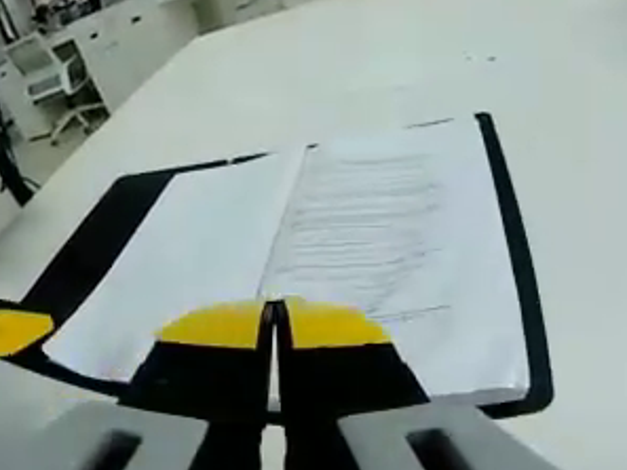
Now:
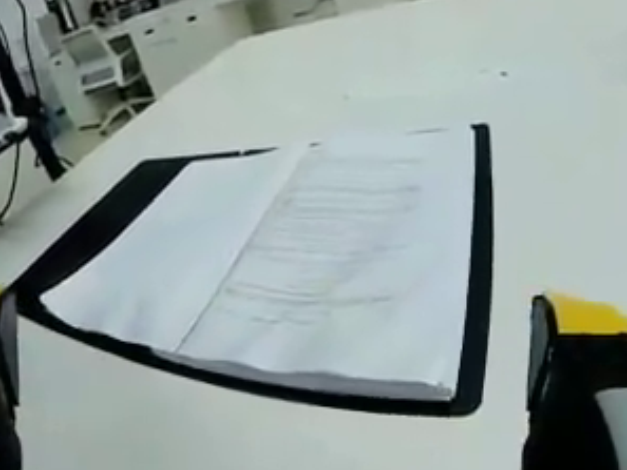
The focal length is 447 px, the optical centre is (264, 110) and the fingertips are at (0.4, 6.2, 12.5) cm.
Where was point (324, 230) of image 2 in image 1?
[349, 241]
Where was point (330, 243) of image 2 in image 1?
[360, 254]
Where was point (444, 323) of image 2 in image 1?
[505, 324]
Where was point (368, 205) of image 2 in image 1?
[390, 209]
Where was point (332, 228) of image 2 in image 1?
[358, 238]
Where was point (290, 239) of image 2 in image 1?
[314, 254]
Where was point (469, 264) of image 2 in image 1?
[510, 260]
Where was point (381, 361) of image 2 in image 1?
[458, 374]
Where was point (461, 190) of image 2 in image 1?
[481, 184]
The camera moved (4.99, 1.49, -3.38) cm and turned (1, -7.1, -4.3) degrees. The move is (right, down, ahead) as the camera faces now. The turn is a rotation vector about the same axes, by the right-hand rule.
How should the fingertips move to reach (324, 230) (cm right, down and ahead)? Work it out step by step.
Same point in image 1: (349, 241)
Lens distortion: small
Without the rotation = (349, 241) rotated by (-1, 7.1, 4.3) degrees = (398, 262)
Parallax in x = 398 - 324 = 74 px
Pixels from centre = 398 - 264 = 134 px
Depth = (focal length * move right - pixels from centre * move ahead) / parallax = (447 * 4.99 - 134 * (-3.38)) / 74 = (2230.53 - (-452.92)) / 74 = 2683.45 / 74 = 36.3 cm
Right of the camera ~ 4.9 cm
Down from the camera ~ 10.0 cm
From the fingertips = (right, down, depth) - fingertips = (4.9, 10.0, 36.3) - (0.4, 6.2, 12.5) = (4.5, 3.8, 23.8) cm
Between the fingers? no
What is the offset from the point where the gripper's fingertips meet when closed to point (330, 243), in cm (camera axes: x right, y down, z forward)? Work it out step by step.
Same point in image 1: (360, 254)
Lens distortion: small
Without the rotation = (360, 254) rotated by (-1, 7.1, 4.3) degrees = (409, 277)
Parallax in x = 409 - 330 = 79 px
Pixels from centre = 409 - 264 = 145 px
Depth = (focal length * move right - pixels from centre * move ahead) / parallax = (447 * 4.99 - 145 * (-3.38)) / 79 = (2230.53 - (-490.1)) / 79 = 2720.63 / 79 = 34.4 cm
Right of the camera ~ 5.2 cm
Down from the camera ~ 10.6 cm
From the fingertips = (right, down, depth) - fingertips = (5.2, 10.6, 34.4) - (0.4, 6.2, 12.5) = (4.8, 4.4, 21.9) cm
Between the fingers? no
